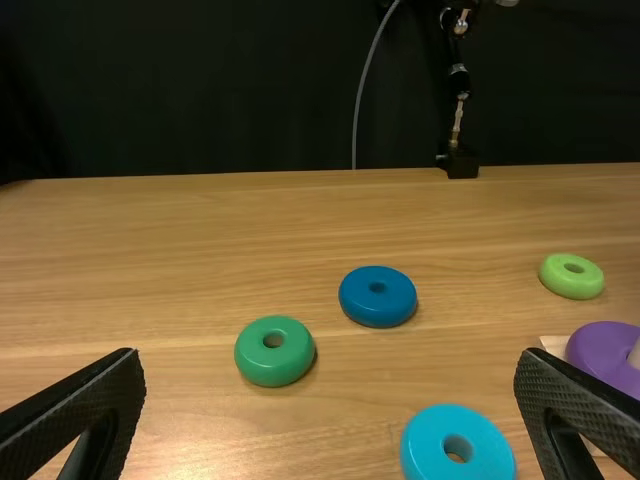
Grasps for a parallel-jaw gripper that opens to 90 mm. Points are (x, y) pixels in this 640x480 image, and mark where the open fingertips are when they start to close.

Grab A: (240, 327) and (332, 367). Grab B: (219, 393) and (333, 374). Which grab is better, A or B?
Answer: A

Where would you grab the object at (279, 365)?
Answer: [[220, 363], [327, 349]]

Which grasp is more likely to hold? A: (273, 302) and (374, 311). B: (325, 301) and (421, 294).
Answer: B

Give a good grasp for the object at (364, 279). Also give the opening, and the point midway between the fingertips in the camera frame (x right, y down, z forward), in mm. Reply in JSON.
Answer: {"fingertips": [[326, 294], [427, 306]], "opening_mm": 88, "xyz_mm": [46, 55, 344]}

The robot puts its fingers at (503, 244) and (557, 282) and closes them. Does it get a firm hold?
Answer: No

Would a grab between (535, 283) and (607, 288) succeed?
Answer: Yes

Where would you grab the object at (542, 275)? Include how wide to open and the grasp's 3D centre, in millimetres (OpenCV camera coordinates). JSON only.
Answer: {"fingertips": [[527, 267], [614, 297]], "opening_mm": 75, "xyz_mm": [232, 42, 368]}

